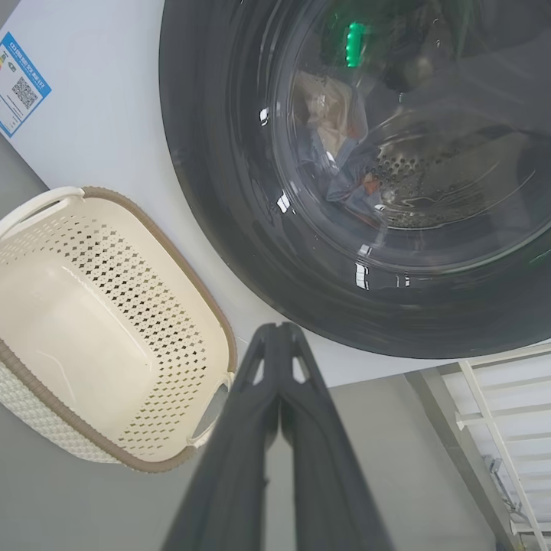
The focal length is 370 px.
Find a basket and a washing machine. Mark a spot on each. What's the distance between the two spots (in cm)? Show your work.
Basket: pixel (86, 330), depth ≈ 48.1 cm
Washing machine: pixel (494, 113), depth ≈ 33.2 cm
Offset in the image plane ≈ 49.8 cm
Depth offset = 48.1 − 33.2 = 14.9 cm
Distance = √(offset in the image plane² + depth offset²) = √(49.8² + 14.9²) = 52.0 cm
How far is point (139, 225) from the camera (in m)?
0.448
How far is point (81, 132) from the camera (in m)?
0.414
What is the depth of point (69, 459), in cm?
40.4
